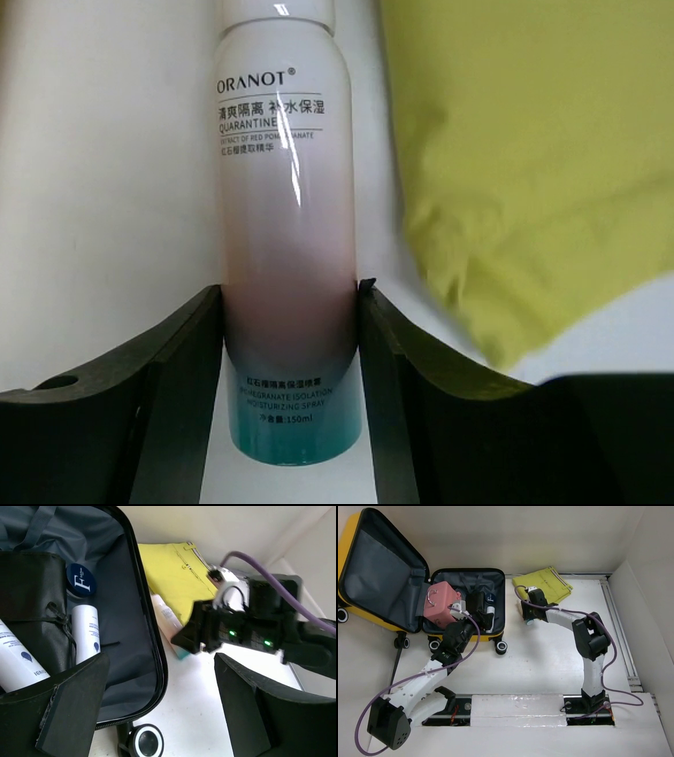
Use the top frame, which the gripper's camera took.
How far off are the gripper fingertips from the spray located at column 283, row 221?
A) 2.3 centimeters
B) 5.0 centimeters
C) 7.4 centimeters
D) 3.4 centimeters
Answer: D
